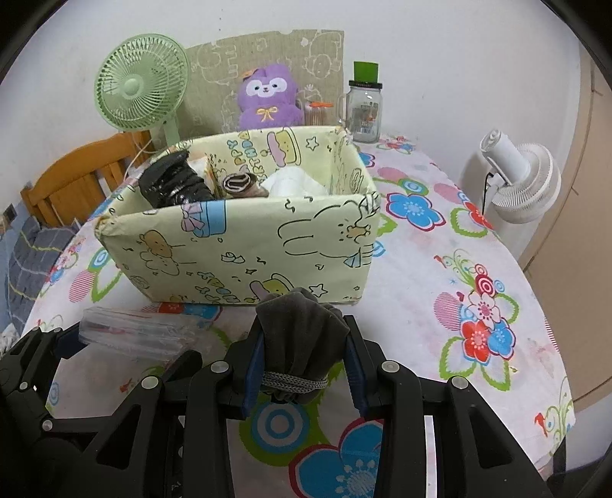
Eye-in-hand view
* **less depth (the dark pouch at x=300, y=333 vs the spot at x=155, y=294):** dark pouch at x=300, y=333
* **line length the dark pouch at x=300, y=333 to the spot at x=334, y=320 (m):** 0.016
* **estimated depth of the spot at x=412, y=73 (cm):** 42.6
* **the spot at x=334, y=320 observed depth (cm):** 10.5
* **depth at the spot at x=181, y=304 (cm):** 18.9
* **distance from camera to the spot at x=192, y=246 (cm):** 13.2
